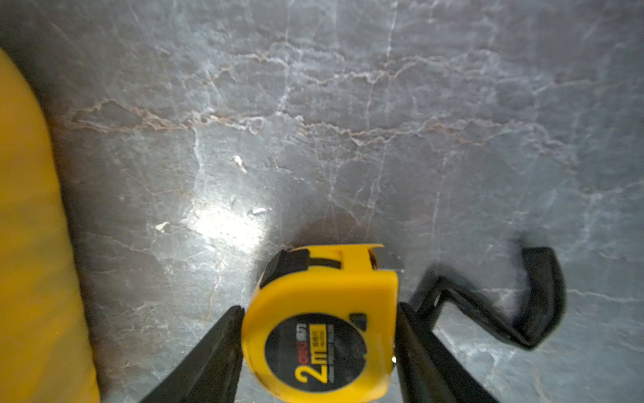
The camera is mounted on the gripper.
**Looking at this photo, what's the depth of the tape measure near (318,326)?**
It's about 7.4 centimeters away.

